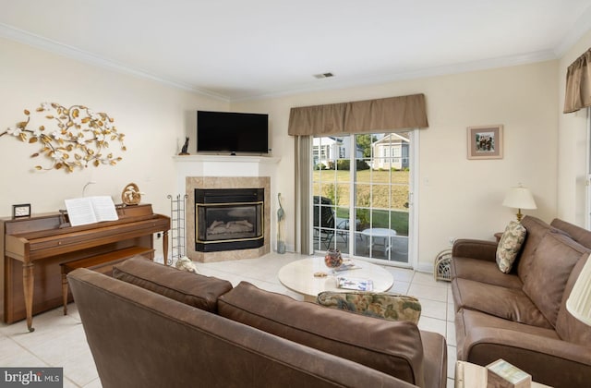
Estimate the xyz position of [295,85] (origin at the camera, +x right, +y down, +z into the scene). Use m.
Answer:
(0.01, -1.67, 4.61)

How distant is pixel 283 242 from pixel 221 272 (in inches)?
49.7

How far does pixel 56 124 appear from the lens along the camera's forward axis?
320cm

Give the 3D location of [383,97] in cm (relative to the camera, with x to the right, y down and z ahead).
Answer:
(124, -136, 420)

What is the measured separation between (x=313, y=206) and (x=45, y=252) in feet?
11.0

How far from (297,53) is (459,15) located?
1612 mm

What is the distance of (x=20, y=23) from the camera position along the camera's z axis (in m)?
2.72

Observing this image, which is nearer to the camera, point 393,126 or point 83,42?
point 83,42

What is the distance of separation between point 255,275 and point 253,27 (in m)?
2.85

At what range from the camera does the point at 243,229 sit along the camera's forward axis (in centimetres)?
479

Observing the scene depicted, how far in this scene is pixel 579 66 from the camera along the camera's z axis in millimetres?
2594

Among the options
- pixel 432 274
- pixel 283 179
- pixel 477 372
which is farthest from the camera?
pixel 283 179

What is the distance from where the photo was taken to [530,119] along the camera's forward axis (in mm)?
3441

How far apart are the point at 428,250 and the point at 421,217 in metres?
0.46

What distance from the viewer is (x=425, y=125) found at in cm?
389

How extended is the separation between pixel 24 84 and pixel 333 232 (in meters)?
4.13

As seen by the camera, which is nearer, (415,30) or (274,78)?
(415,30)

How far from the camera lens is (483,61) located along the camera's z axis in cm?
358

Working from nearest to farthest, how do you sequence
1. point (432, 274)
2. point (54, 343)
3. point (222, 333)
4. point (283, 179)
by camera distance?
1. point (222, 333)
2. point (54, 343)
3. point (432, 274)
4. point (283, 179)

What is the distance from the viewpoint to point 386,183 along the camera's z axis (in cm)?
432

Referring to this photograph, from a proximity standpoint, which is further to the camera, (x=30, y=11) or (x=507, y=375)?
(x=30, y=11)

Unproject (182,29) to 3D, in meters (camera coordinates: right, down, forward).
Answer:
(-1.07, -1.56, 2.84)

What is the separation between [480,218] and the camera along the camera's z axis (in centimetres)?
371
